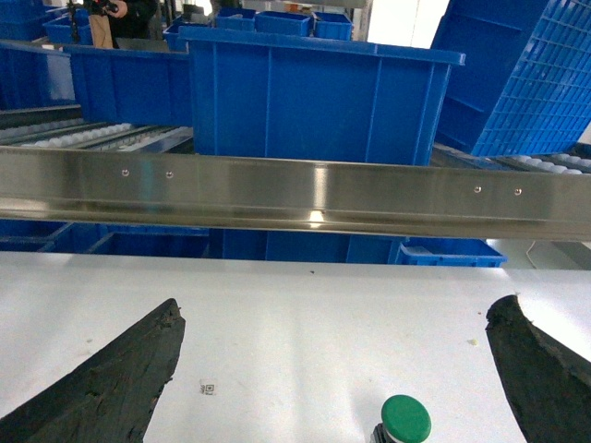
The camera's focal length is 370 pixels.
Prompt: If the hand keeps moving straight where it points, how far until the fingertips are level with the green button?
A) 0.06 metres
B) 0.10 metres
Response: B

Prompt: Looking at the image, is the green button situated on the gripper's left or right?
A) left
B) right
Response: B

